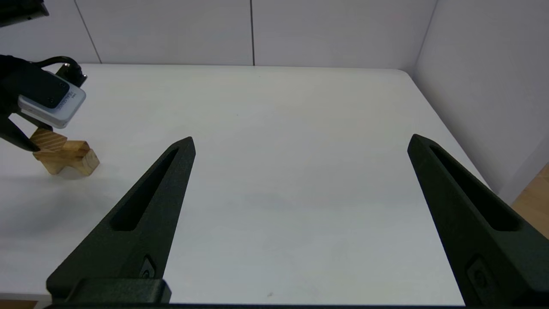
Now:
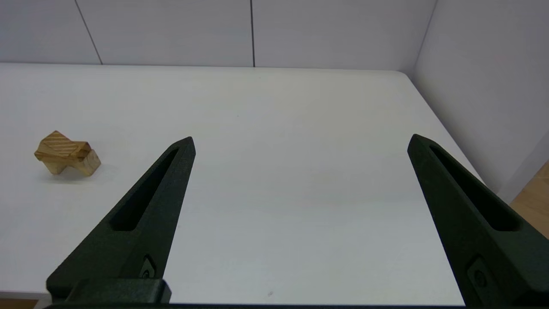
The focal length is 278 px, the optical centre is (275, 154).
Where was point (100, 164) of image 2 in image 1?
[99, 163]
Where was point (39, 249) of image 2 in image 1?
[37, 250]
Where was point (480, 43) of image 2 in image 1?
[482, 41]
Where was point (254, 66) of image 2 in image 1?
[253, 64]
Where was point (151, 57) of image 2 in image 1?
[150, 56]
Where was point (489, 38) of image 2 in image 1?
[491, 37]
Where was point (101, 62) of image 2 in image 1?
[100, 61]
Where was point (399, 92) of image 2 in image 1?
[400, 91]
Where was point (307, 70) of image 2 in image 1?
[307, 69]
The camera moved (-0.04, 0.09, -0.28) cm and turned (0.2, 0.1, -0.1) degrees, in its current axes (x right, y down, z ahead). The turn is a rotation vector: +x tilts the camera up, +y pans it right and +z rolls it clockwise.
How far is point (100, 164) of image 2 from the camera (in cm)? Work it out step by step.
Match in image 1: (99, 163)
Lens distortion: small
With the camera's turn undone = (99, 163) rotated by (-0.2, -0.1, 0.1) degrees = (98, 164)
Disparity in x = 98 - 100 = -2 px, too small to triangulate
Estimated depth: about 42.5 cm
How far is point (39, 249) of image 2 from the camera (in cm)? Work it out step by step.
Match in image 1: (37, 250)
Lens distortion: small
With the camera's turn undone = (37, 250) rotated by (-0.2, -0.1, 0.1) degrees = (36, 251)
Disparity in x = 36 - 39 = -3 px, too small to triangulate
Estimated depth: about 31.4 cm
